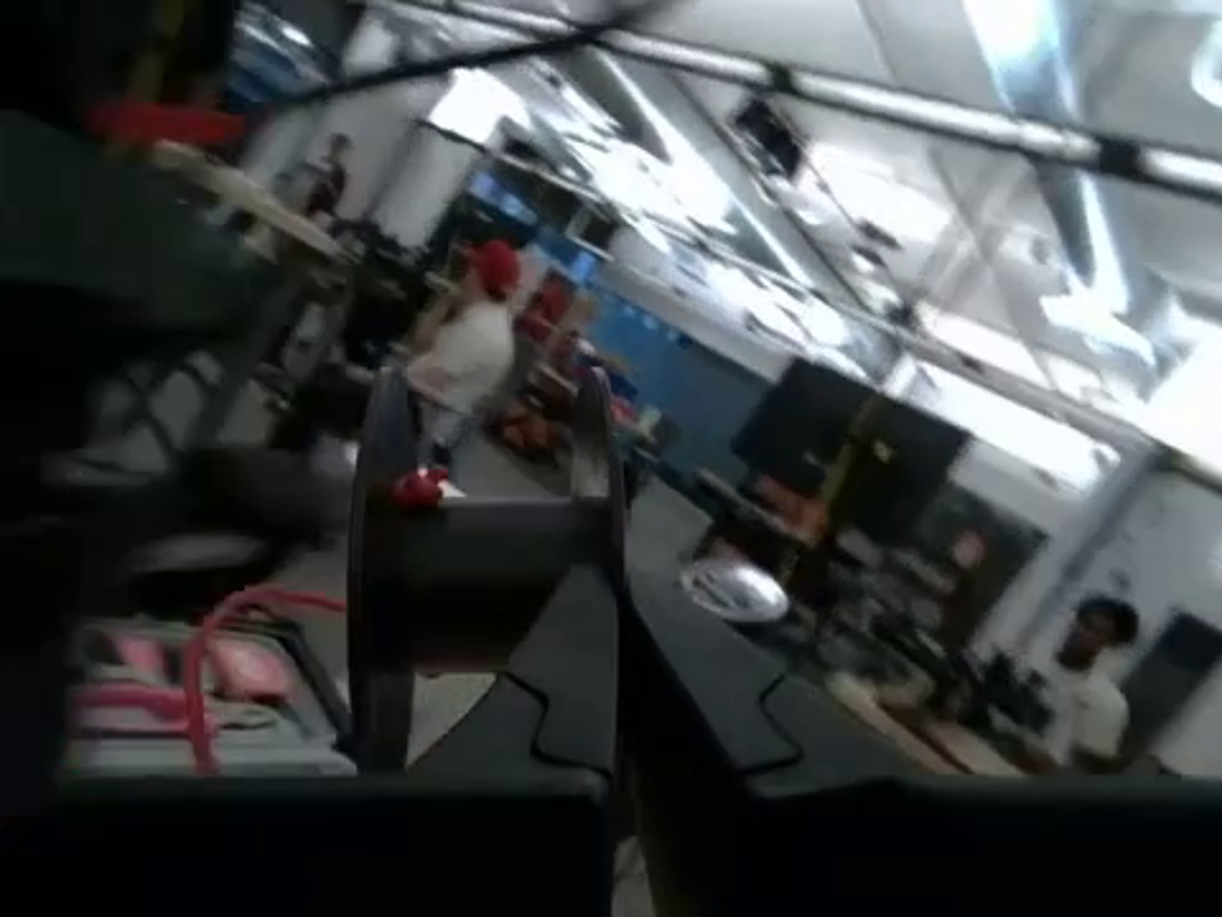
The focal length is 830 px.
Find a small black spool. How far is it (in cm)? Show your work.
Position in the image: (459, 564)
Opposite edges: (350, 570), (622, 570)
Size in pixels = 622 − 350 = 272 px
Real size ≈ 3.8 cm
Distance = focal length × real size / size in pixels = 830 × 3.8 / 272 = 11.6 cm
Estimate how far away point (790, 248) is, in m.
4.871
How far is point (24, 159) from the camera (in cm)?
15.0
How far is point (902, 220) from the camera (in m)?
4.435
